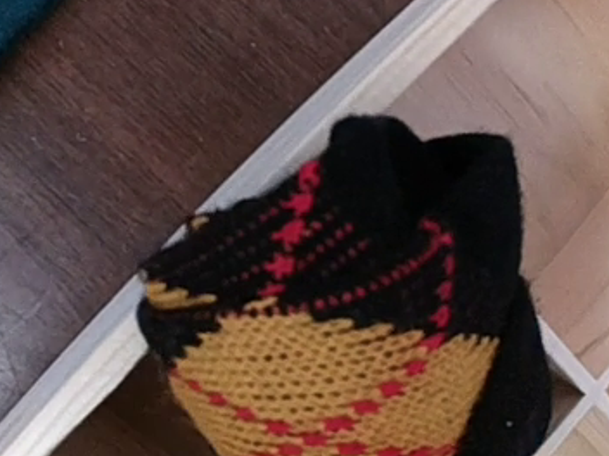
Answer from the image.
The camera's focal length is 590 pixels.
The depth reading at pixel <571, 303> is 14.5 cm.
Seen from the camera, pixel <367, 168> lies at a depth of 7.1 cm.
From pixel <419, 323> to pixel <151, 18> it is 10.7 cm.
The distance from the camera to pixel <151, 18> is 13.5 cm.
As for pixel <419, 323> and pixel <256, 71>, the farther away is pixel <256, 71>.
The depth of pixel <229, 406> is 6.5 cm.
